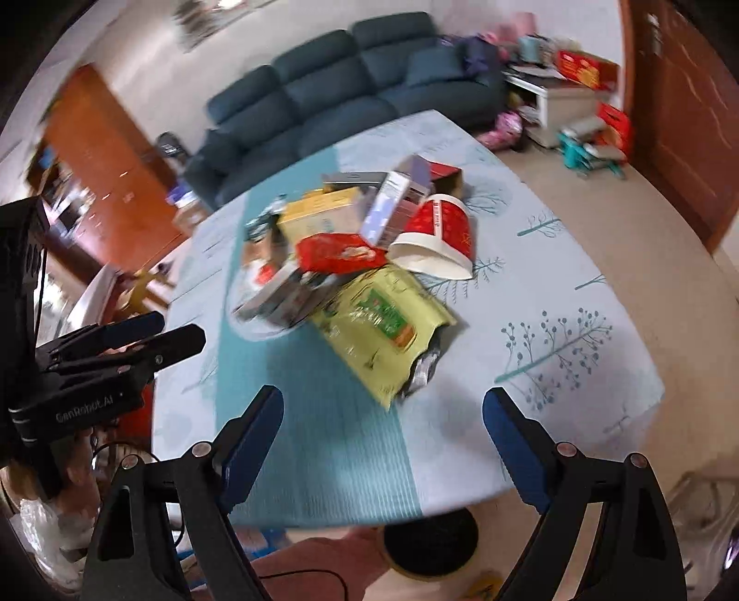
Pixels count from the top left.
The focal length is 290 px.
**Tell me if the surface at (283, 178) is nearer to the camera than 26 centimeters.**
No.

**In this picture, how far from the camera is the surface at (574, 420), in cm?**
Around 18.5 centimeters.

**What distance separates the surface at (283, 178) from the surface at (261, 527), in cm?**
Straight line: 60.4 centimeters.

